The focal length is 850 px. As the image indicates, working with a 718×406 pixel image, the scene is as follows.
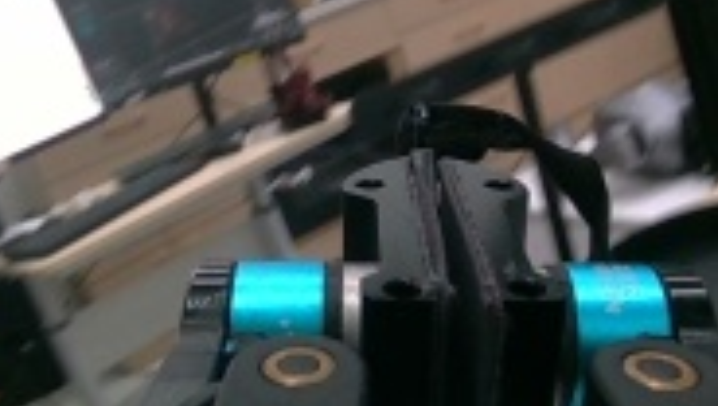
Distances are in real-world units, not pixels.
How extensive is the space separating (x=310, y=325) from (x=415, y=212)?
0.069 ft

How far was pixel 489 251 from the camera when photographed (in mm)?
89

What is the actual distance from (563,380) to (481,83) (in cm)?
40.1

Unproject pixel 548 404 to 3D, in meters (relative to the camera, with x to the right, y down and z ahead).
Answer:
(0.018, 0.020, 0.083)

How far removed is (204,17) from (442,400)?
1953 millimetres

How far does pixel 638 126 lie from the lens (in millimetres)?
2513

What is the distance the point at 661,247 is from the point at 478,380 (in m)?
0.54

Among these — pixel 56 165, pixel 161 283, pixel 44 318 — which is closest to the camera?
pixel 44 318

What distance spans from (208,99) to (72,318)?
2.032 ft

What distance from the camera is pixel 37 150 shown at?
5.665 ft

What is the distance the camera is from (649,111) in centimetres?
249.5

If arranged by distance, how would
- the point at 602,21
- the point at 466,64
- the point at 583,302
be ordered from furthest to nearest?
the point at 602,21, the point at 466,64, the point at 583,302

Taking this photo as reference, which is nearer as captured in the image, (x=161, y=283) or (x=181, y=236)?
(x=161, y=283)

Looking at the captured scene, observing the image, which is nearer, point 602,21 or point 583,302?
point 583,302

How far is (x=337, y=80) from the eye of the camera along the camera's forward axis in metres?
2.87

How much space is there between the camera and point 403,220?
96mm

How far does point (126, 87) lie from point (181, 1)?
23.4cm

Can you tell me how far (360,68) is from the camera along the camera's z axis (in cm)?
290.4

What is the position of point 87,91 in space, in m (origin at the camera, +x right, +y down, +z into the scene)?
(-0.582, -0.239, 1.803)

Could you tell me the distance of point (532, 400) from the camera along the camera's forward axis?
0.272 feet

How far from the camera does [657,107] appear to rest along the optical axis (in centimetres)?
247.5

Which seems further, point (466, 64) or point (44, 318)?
point (44, 318)

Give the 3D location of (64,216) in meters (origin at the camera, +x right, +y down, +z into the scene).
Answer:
(-0.572, 0.026, 1.634)
